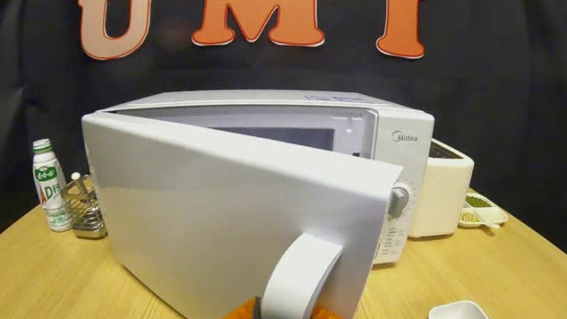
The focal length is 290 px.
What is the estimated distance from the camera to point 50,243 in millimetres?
405

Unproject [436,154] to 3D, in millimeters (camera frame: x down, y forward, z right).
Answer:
(-14, 452, 260)

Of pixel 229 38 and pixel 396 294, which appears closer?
pixel 396 294

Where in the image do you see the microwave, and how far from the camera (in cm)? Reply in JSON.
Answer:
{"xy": [360, 145], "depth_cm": 33.6}

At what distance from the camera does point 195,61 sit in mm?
742

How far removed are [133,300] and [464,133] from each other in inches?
39.69

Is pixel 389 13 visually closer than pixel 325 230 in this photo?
No

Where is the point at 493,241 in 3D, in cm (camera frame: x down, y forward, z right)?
(16.2, 41.7, 38.7)

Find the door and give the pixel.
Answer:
[226, 225]

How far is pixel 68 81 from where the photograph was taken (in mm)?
744

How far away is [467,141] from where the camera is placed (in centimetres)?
84.5

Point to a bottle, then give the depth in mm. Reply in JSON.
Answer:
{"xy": [48, 185], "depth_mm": 423}

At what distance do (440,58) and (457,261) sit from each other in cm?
70.1

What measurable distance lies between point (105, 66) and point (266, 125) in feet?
2.340

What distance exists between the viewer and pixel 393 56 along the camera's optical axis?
30.12 inches

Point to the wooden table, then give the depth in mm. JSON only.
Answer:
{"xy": [55, 306], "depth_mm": 261}

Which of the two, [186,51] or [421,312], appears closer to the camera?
[421,312]

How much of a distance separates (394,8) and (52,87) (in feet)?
3.688

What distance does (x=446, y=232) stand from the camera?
45.1cm

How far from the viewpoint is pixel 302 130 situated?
0.340 m

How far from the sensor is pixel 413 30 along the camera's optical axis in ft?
2.417
